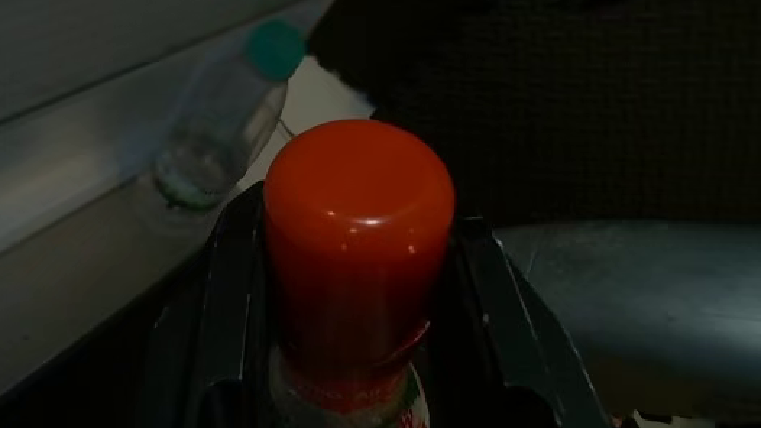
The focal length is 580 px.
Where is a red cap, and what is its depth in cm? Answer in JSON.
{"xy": [360, 197], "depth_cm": 7.6}
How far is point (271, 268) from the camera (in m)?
0.081
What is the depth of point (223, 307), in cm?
7.1
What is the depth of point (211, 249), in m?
0.079
